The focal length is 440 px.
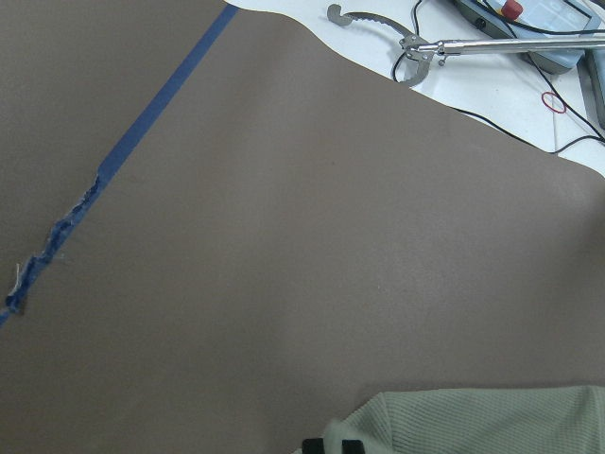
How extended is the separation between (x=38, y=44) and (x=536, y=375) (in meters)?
0.374

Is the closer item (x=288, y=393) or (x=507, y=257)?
(x=288, y=393)

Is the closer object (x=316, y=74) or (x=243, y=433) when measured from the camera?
(x=243, y=433)

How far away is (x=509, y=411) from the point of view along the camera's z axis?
0.247 m

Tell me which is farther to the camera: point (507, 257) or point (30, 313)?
point (507, 257)

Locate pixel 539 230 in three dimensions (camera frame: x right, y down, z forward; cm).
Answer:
(17.9, 0.1, 33.2)

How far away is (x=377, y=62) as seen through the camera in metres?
0.560

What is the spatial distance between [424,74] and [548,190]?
25.0 cm

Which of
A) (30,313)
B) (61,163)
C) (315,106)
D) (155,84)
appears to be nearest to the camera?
(30,313)

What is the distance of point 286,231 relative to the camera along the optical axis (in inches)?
10.44

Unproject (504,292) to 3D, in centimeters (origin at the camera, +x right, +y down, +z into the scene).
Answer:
(13.3, 4.2, 29.1)

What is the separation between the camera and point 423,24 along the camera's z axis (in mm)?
639

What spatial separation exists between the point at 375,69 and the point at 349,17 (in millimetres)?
82

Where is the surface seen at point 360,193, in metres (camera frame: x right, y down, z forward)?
(0.039, -0.024, 0.298)

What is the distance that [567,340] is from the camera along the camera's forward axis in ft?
0.939

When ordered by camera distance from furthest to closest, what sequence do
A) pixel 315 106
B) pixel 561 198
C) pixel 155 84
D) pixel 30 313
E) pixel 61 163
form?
pixel 561 198, pixel 315 106, pixel 155 84, pixel 61 163, pixel 30 313

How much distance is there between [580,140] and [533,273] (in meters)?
0.409

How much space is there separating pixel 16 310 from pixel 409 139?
0.907 feet

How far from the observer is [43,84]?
26.6 centimetres

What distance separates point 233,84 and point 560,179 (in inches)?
11.01

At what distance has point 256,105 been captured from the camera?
310mm

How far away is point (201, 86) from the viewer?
303mm

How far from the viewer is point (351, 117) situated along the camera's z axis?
0.333m
